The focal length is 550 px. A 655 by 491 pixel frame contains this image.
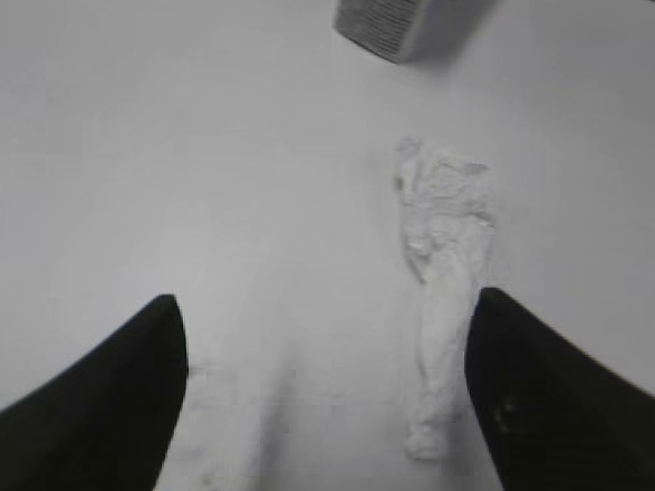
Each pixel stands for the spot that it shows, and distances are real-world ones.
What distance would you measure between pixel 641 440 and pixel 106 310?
19.8cm

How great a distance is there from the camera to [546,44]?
278mm

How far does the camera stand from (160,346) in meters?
0.10

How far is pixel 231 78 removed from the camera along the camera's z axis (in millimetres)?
257

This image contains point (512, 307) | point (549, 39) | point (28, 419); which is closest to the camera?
point (28, 419)

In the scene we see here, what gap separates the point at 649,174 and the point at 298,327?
182 millimetres

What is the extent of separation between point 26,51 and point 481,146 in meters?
0.22

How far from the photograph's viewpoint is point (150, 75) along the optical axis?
25.4 centimetres

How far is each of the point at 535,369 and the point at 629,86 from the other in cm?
24.2

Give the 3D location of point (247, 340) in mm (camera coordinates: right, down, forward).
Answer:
(-32, 38, 221)

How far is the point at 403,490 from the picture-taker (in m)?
0.21

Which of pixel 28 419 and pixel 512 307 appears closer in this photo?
pixel 28 419

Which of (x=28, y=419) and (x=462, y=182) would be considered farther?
(x=462, y=182)

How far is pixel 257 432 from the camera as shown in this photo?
211 millimetres

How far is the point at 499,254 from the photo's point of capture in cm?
24.2

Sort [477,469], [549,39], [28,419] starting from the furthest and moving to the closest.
[549,39]
[477,469]
[28,419]

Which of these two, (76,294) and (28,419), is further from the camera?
(76,294)

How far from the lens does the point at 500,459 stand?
10.5 centimetres

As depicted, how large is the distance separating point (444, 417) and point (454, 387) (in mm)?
12

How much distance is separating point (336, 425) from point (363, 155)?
0.384ft

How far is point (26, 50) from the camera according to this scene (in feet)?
0.83

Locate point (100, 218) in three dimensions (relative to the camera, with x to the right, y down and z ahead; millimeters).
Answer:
(-95, -12, 232)

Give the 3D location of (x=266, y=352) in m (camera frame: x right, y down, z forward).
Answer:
(-0.024, 0.042, 0.220)
